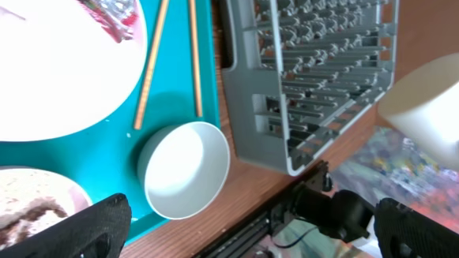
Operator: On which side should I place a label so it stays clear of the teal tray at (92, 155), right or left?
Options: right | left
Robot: right
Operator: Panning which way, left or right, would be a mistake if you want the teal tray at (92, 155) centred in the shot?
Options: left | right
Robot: right
